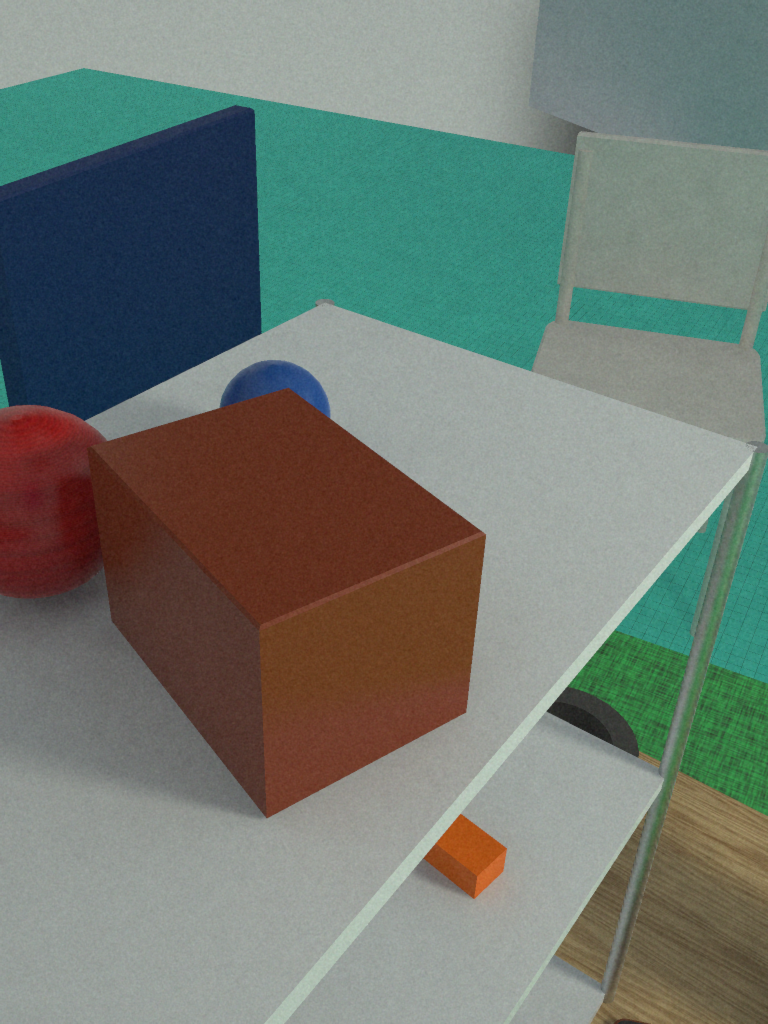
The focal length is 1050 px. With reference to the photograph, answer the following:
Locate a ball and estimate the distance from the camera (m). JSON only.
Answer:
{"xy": [46, 502], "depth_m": 0.285}

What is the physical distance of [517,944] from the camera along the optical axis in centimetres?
43.4

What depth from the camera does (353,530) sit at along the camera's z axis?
0.249 meters

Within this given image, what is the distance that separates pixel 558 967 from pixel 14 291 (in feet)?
3.800

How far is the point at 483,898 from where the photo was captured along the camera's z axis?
452 mm

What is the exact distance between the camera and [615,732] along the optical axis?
735 mm

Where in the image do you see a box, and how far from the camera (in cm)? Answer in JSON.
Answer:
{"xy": [287, 589], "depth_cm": 23.0}

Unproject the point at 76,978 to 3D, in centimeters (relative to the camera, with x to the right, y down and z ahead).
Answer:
(-6.4, 9.7, 21.8)

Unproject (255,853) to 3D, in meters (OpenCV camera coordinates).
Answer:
(-0.030, 0.080, 0.245)

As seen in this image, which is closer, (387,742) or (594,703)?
(387,742)

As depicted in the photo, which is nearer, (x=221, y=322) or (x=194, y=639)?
(x=194, y=639)

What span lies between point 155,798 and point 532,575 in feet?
0.458

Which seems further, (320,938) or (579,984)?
(579,984)

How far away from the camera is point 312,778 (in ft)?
0.841

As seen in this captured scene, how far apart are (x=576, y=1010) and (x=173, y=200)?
139.6 cm

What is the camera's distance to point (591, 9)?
16.766ft

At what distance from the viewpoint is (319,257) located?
3.751m

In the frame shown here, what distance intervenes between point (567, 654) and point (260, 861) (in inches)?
4.35

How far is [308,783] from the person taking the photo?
10.09 inches
